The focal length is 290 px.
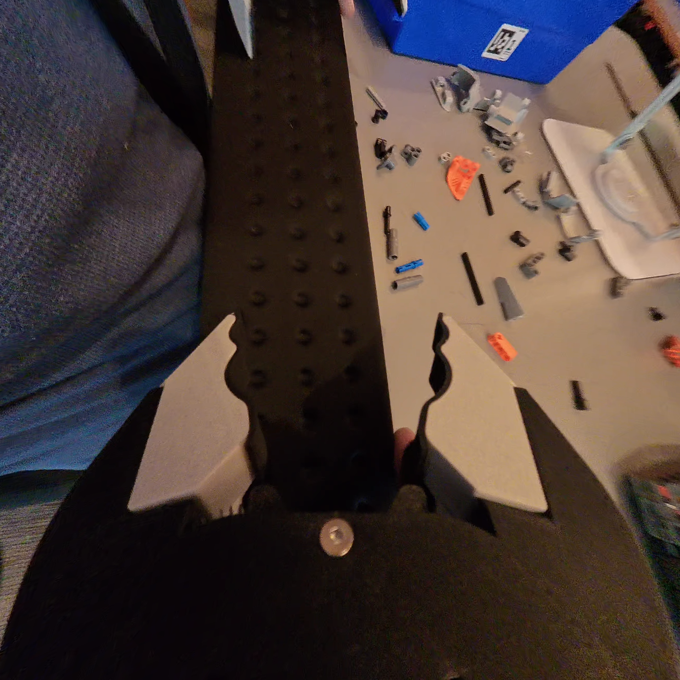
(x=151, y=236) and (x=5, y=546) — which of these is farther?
(x=5, y=546)

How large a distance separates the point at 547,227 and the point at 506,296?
0.129 metres

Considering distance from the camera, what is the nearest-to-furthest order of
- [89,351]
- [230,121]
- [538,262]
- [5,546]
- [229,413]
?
[229,413] < [89,351] < [230,121] < [538,262] < [5,546]

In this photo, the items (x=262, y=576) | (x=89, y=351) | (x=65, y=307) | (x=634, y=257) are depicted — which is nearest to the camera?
(x=262, y=576)

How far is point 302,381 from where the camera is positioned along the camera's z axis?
146mm

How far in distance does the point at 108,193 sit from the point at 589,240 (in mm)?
395

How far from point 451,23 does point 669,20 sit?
218.4cm

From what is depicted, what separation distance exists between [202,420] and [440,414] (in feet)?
0.209

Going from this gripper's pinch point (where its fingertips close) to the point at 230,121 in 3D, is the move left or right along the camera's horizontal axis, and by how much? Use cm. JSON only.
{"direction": "left", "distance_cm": 6.9}

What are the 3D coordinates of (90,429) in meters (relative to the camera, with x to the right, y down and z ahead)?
(-0.157, 0.056, 0.179)

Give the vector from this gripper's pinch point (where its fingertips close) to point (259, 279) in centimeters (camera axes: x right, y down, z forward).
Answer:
(-4.4, -1.8, 0.3)

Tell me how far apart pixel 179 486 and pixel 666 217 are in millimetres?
633

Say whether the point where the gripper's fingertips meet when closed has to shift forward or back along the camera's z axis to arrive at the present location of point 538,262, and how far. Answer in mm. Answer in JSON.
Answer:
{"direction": "forward", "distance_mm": 121}

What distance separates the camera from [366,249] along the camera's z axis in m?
0.181

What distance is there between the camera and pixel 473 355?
0.331 ft

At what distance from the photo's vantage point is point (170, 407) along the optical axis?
0.259 ft

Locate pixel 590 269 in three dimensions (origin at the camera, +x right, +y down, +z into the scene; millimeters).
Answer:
(262, -74, 299)

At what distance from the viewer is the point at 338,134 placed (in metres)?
0.205

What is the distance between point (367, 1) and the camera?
1.009 ft

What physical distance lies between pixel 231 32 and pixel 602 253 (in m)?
0.405

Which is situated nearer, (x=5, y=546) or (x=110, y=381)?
(x=110, y=381)

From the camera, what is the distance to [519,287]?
25.4cm

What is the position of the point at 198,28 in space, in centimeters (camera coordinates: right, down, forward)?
(-10.9, -24.2, 22.1)

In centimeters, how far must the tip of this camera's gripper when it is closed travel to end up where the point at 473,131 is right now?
29.3

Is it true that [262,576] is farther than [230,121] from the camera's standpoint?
No

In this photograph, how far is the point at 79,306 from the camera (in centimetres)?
11.8

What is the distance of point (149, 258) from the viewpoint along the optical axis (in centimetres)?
13.8
